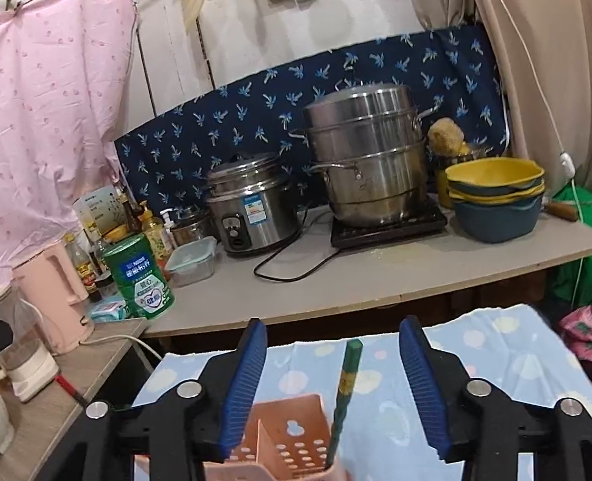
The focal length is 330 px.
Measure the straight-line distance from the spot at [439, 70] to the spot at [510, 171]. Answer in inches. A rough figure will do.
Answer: 17 inches
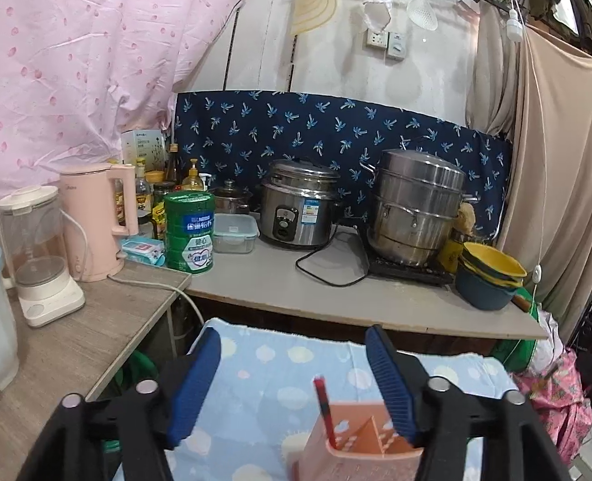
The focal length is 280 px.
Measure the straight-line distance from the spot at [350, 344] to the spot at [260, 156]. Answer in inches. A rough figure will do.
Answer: 32 inches
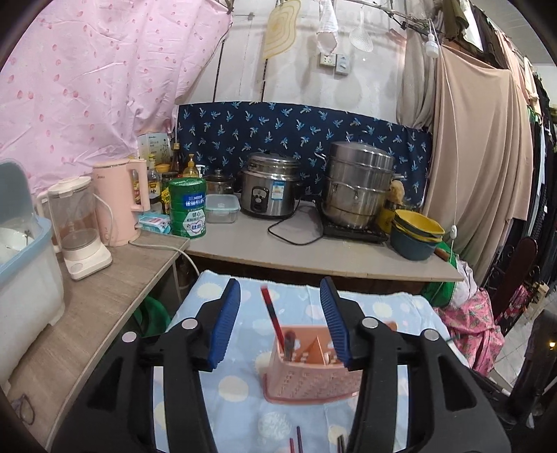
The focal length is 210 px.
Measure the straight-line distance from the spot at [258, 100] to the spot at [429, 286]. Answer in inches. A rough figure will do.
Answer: 51 inches
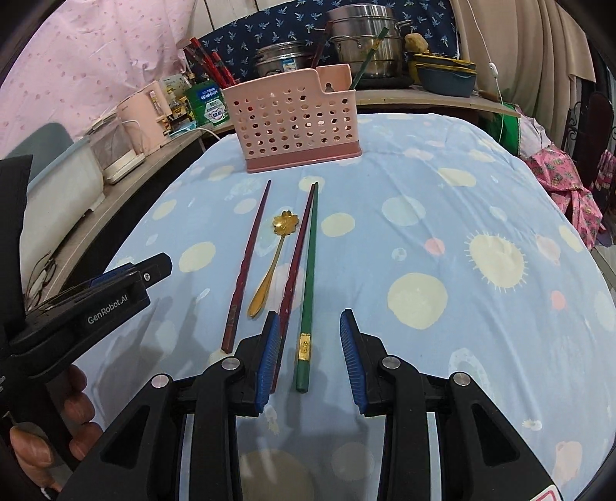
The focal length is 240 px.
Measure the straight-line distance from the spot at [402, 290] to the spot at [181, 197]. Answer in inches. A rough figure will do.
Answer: 15 inches
